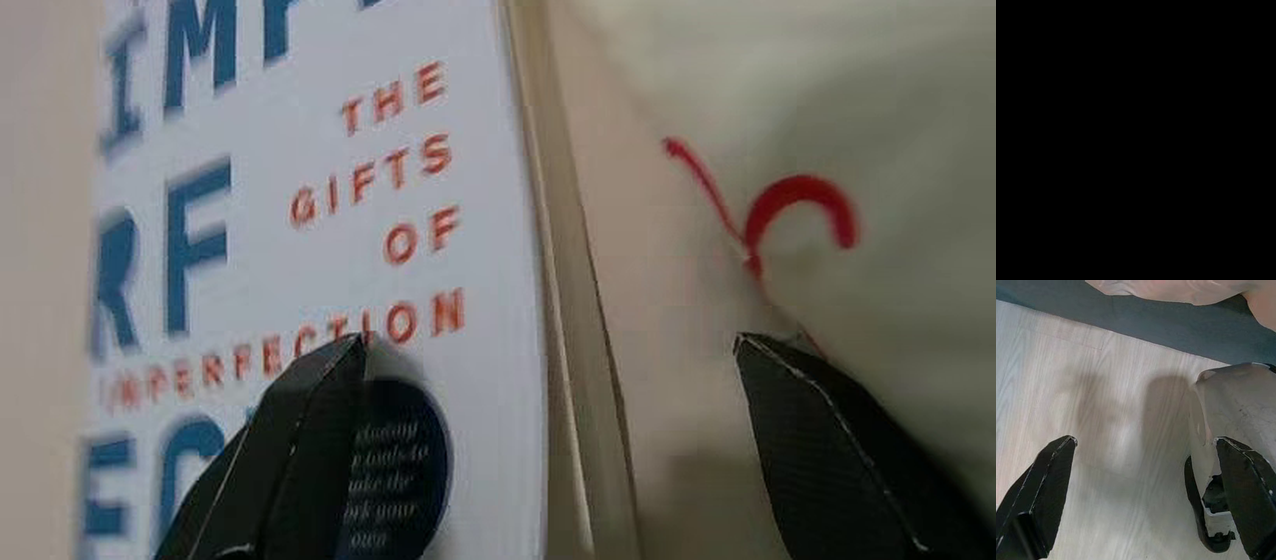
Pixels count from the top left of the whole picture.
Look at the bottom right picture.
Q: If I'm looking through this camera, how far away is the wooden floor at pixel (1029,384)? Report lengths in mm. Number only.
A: 512
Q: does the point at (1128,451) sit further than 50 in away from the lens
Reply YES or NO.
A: NO
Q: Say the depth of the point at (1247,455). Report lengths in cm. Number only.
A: 8.9
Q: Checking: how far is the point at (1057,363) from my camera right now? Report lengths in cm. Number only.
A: 50.9
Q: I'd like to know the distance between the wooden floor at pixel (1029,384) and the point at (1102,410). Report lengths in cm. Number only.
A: 17.1
